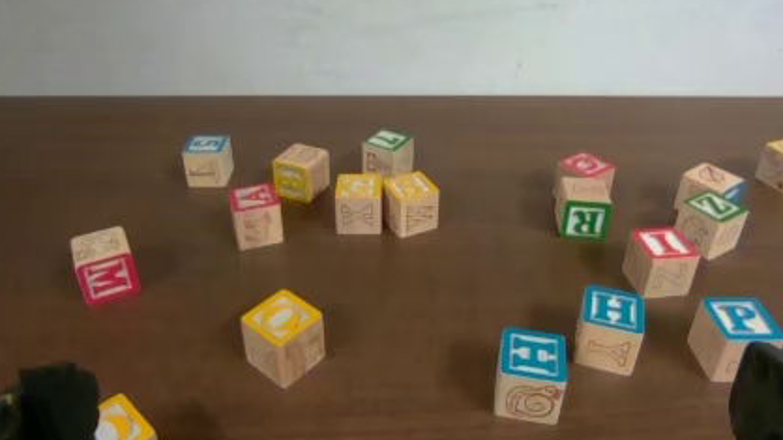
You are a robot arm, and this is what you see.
If a visual-servo error is the cube at (531, 375)'s pixel position minus the block at (280, 324)'s, does the x part of that error point right or left? Return JSON.
Answer: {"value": "right"}
If the wrist camera rolled 180 degrees about its lens axis, on which side of the cube at (531, 375) would the block at (280, 324) appear, left or right? Return JSON.
Answer: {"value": "right"}
